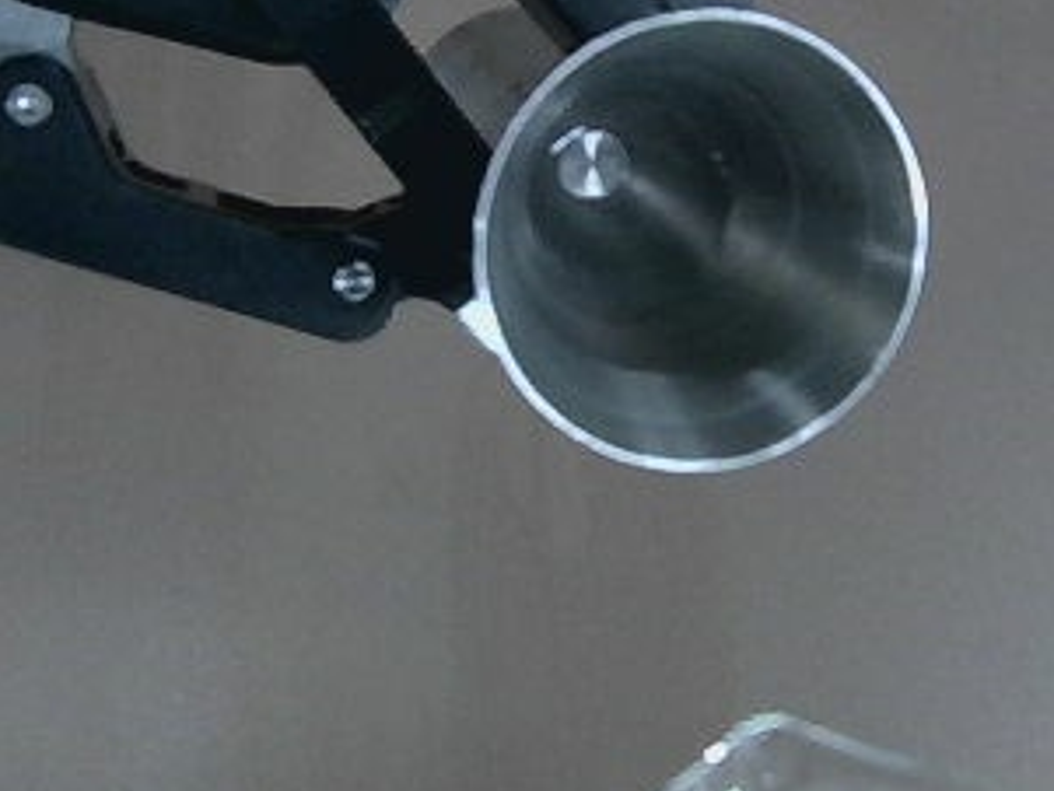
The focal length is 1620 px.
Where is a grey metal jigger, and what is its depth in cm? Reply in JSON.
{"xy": [702, 243], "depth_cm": 21.0}
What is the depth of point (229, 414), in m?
0.456
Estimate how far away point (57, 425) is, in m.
0.452
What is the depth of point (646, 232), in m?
0.213
